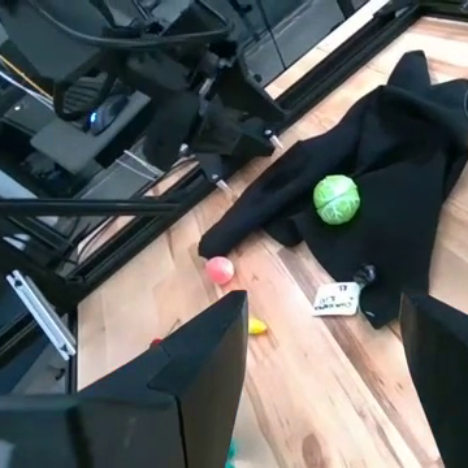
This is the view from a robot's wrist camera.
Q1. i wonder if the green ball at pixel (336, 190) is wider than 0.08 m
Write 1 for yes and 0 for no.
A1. 0

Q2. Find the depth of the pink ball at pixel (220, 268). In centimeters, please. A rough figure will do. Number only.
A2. 51

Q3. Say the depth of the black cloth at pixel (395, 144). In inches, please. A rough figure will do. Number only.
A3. 19

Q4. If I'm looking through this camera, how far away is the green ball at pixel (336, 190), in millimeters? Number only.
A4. 449

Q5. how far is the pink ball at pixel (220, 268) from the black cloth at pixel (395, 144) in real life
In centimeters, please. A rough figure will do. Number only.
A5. 25

